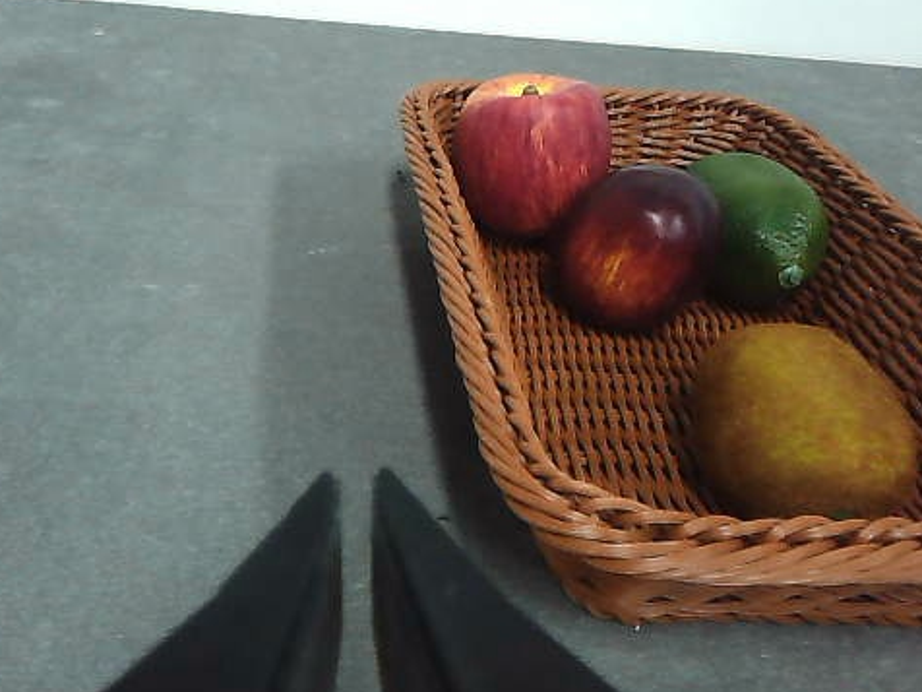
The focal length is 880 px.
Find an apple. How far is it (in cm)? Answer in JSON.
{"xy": [533, 144], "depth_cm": 36.3}
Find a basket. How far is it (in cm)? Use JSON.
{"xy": [578, 406], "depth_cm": 30.9}
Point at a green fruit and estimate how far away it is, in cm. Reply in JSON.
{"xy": [775, 225], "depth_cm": 34.2}
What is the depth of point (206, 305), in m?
0.357
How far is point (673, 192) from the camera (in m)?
0.328
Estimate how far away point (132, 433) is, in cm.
29.1
